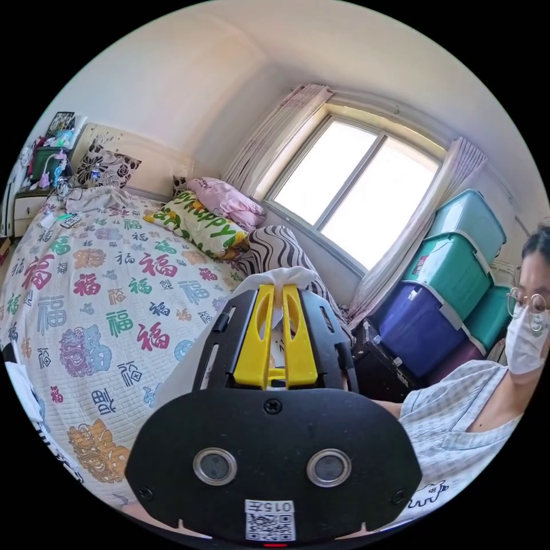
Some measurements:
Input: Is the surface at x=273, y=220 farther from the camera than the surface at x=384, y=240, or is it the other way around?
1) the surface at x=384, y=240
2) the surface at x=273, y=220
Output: 2
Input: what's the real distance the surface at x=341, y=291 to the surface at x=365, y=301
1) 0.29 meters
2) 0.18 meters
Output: 1
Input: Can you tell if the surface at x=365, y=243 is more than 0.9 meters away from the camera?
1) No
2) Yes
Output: 2
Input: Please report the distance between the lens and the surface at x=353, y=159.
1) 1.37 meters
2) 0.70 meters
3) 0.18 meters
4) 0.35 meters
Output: 1
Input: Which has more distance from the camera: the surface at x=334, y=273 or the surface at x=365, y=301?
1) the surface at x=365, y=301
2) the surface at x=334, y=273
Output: 2
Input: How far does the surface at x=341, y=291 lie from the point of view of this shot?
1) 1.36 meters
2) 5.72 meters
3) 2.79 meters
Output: 1
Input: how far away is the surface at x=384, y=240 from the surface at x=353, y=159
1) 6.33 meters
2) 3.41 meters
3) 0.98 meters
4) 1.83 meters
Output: 3
